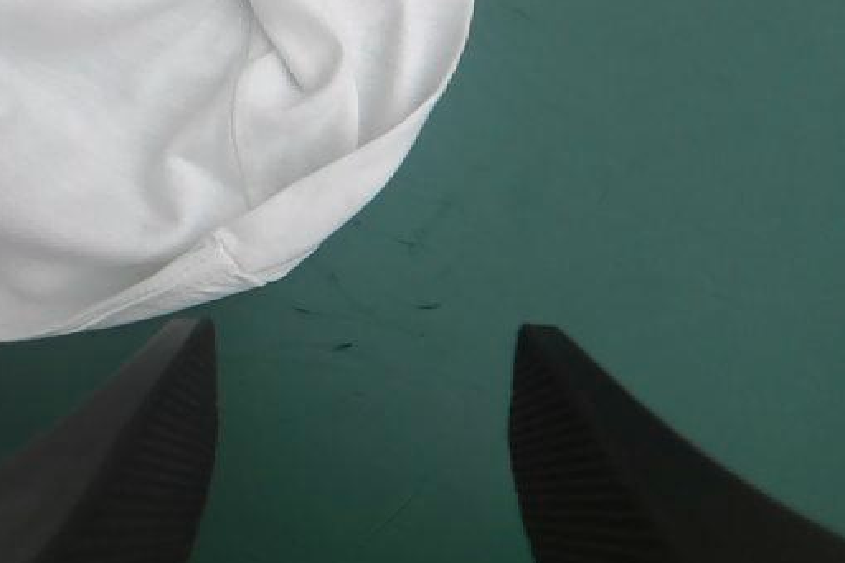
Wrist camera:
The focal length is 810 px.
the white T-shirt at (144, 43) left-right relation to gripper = left
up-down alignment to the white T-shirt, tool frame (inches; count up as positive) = +0.8
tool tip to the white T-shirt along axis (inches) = 5.7
